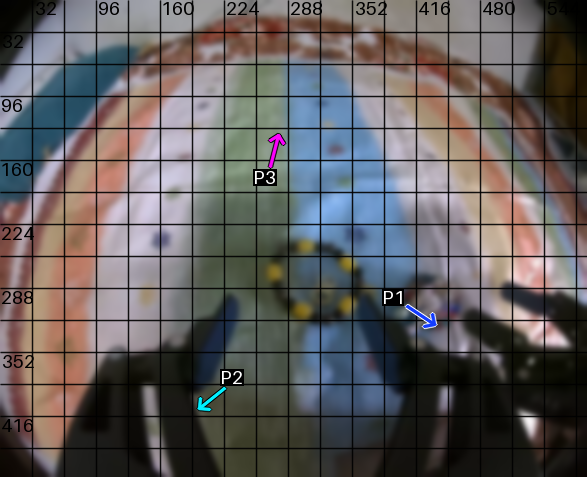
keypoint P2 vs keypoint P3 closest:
keypoint P2
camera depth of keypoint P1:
166 millimeters
